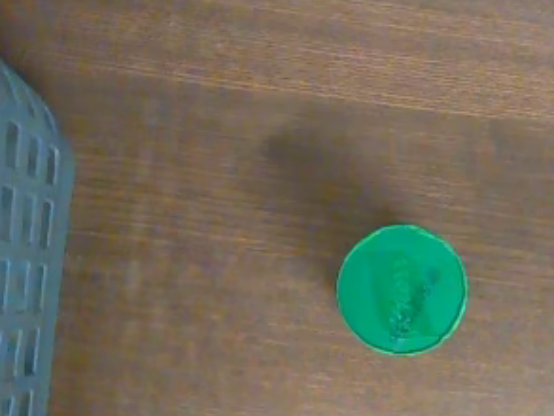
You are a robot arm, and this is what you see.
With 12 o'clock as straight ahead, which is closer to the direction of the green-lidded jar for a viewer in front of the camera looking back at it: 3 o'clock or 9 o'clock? 9 o'clock
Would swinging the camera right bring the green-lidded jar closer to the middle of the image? yes
